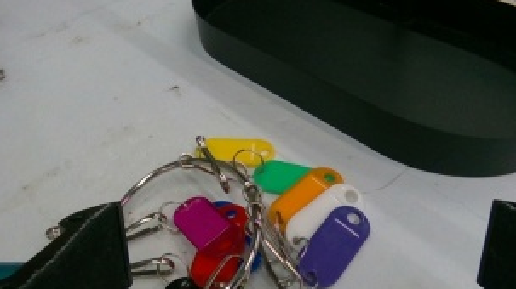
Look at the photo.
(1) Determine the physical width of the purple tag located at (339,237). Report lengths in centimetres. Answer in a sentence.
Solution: Width-wise, the purple tag located at (339,237) comes in at 2.1 cm.
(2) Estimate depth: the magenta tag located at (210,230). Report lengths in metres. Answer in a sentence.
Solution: The camera sees the magenta tag located at (210,230) at a depth of 0.180 m.
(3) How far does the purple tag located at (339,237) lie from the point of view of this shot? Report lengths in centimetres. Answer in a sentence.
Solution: In camera coordinates, the purple tag located at (339,237) has a depth of 17.8 cm.
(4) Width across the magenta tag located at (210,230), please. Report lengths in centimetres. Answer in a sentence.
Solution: The estimated width of the magenta tag located at (210,230) is 1.8 cm.
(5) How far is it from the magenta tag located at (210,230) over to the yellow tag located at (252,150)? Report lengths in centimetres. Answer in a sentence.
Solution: distance from the magenta tag located at (210,230) to the yellow tag located at (252,150) is roughly 6.5 cm
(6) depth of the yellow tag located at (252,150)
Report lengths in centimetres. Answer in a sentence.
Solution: The yellow tag located at (252,150) has a depth from the camera of 22.3 cm.
